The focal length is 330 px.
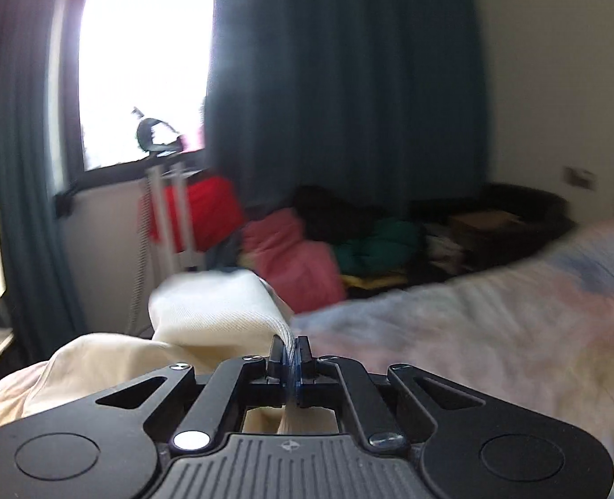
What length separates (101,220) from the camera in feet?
4.56

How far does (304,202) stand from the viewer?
1.41 m

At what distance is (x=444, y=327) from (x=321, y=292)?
0.64 meters

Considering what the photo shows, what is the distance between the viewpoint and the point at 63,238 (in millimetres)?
1347

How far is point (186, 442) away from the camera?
57 millimetres

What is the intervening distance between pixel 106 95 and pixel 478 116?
2.06 metres

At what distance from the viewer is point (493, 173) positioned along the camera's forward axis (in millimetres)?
1838

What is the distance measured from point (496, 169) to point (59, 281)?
100.02 inches

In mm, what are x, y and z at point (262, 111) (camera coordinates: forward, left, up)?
(1373, 186, 605)

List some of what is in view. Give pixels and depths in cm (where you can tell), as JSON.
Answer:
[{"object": "cream garment", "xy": [216, 315]}, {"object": "garment steamer stand", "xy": [184, 209], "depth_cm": 111.9}]

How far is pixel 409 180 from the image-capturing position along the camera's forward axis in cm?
167.7

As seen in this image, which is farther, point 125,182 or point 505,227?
point 125,182

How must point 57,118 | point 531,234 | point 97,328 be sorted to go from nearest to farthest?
point 531,234 → point 57,118 → point 97,328

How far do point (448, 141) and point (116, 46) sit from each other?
1843 millimetres

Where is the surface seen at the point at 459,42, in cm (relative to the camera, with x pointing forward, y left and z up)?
(158.2, -92.4, 124.9)

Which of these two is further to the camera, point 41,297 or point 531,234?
point 41,297

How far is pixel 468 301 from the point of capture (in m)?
0.53

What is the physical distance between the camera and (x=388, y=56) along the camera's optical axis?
4.894 feet
